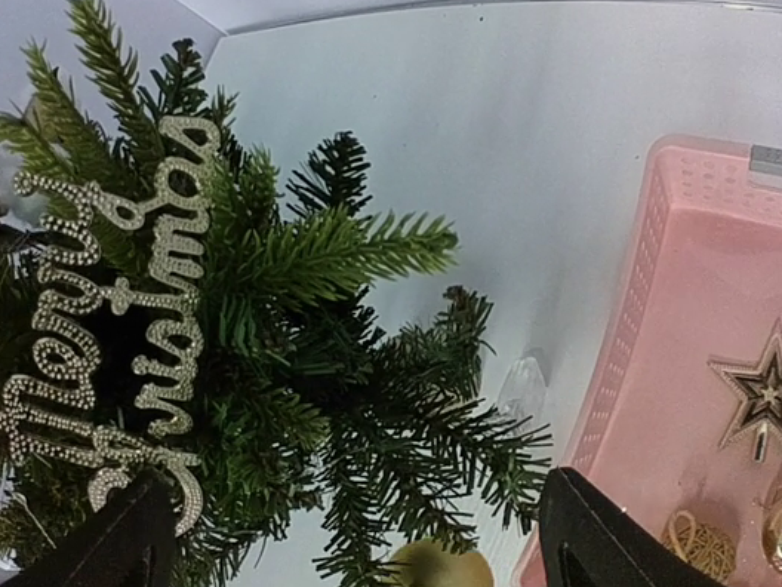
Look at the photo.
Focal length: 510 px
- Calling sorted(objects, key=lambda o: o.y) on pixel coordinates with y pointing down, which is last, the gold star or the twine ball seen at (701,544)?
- The twine ball.
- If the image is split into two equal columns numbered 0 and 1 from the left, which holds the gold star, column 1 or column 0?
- Column 1.
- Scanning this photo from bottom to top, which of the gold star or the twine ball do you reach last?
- The gold star.
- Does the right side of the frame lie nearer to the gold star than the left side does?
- Yes.
